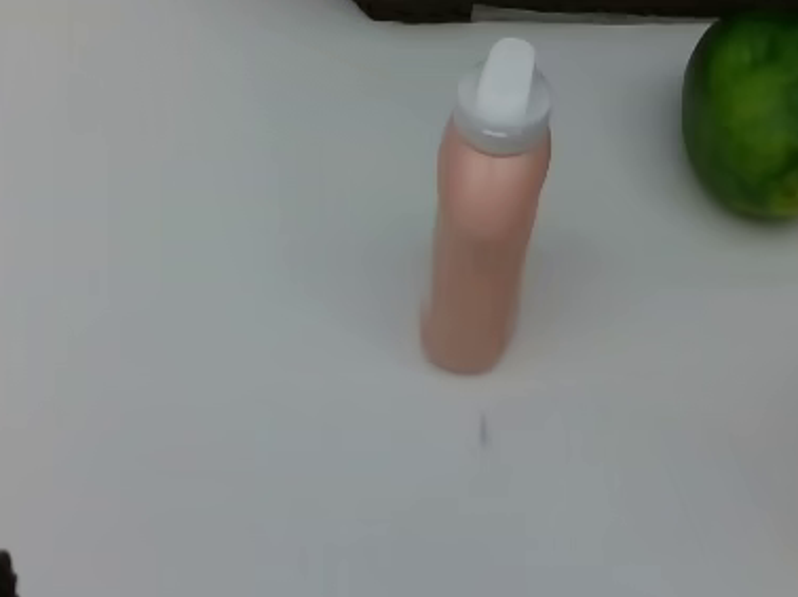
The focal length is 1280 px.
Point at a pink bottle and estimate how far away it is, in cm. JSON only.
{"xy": [497, 140], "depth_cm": 35.0}
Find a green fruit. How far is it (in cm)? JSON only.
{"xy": [773, 91], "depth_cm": 44.4}
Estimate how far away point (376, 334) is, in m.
0.442
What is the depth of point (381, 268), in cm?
45.8
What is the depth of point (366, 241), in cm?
46.5
